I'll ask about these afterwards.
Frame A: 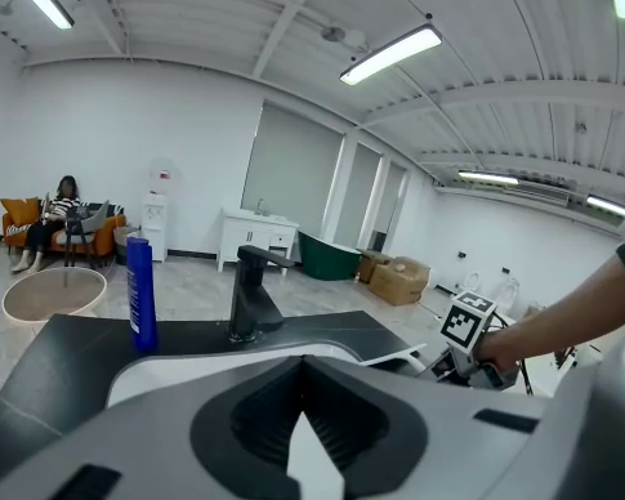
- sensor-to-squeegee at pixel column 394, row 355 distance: 0.39 m
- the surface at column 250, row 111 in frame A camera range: 2.36 m
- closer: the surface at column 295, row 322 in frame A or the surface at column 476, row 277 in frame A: The surface at column 295, row 322 in frame A
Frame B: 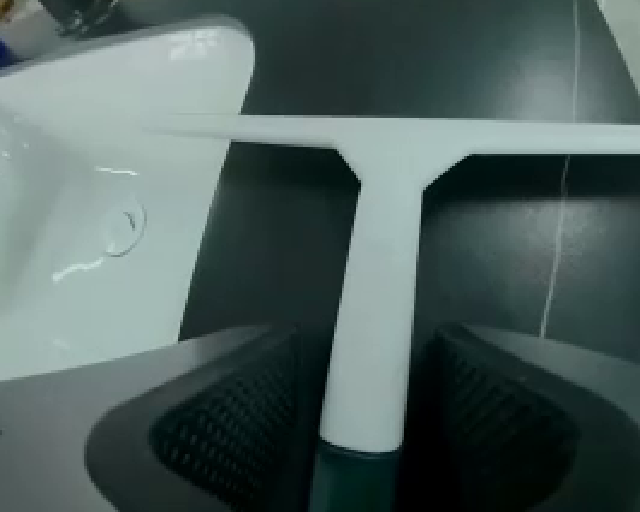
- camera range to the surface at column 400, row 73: 0.15 m
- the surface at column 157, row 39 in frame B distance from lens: 0.22 m
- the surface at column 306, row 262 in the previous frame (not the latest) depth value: 3.01 m
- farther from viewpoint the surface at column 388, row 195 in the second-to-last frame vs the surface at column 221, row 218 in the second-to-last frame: The surface at column 388, row 195 in the second-to-last frame
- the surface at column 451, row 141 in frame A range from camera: 2.78 m
